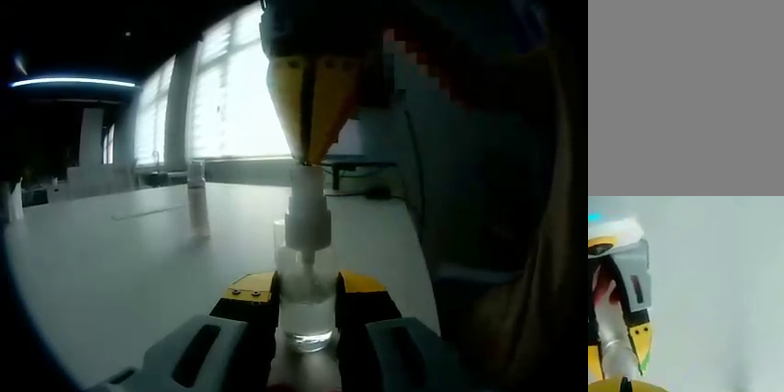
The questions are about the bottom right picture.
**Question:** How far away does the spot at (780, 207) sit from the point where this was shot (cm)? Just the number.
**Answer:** 38.9

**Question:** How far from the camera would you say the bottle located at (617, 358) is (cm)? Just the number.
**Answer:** 16.8

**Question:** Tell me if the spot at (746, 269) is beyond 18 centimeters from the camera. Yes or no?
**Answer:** Yes.

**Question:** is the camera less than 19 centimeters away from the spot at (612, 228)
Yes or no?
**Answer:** Yes.

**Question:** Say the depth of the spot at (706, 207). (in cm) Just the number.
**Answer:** 29.9

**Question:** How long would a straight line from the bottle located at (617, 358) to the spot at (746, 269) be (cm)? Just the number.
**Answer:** 23.9

